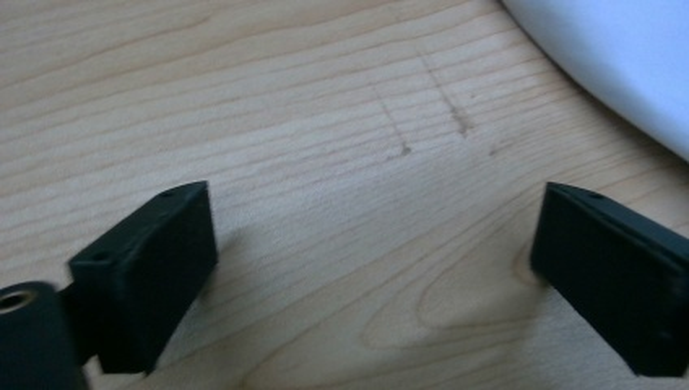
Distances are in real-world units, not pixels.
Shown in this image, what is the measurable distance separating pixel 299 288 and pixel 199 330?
0.028 metres

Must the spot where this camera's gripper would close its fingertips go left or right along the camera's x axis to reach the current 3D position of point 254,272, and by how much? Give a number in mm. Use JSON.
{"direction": "left", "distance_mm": 35}

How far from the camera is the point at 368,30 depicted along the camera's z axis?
0.135 meters

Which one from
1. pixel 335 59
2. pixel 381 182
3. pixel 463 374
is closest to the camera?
pixel 463 374

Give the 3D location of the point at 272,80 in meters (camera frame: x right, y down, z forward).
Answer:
(-0.026, -0.041, 0.125)

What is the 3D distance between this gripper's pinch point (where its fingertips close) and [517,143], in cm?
5.0

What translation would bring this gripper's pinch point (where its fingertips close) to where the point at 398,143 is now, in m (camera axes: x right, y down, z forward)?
(0.008, -0.019, 0.002)

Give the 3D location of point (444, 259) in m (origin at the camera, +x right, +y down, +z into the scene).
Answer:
(0.028, 0.018, 0.099)

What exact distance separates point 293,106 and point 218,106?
26mm

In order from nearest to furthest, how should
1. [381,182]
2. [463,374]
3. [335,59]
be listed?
[463,374] → [381,182] → [335,59]

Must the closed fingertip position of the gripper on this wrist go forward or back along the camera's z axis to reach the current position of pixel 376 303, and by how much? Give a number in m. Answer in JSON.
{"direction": "back", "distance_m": 0.018}

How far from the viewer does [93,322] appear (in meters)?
0.059

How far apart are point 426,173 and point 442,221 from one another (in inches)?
0.65

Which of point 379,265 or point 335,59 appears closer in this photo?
point 379,265

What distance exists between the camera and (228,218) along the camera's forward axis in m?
0.104

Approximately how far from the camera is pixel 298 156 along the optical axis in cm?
11.2

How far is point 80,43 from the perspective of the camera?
13.3cm

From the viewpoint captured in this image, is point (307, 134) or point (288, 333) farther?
point (307, 134)

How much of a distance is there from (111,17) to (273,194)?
10.5 cm

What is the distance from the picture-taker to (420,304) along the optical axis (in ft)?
0.307

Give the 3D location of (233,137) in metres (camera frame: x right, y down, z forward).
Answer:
(-0.036, -0.019, 0.115)

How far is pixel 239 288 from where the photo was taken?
96 mm

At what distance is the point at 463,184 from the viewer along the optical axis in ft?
0.354

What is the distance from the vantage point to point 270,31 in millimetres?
135

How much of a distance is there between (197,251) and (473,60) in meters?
0.113

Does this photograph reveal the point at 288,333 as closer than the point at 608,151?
Yes
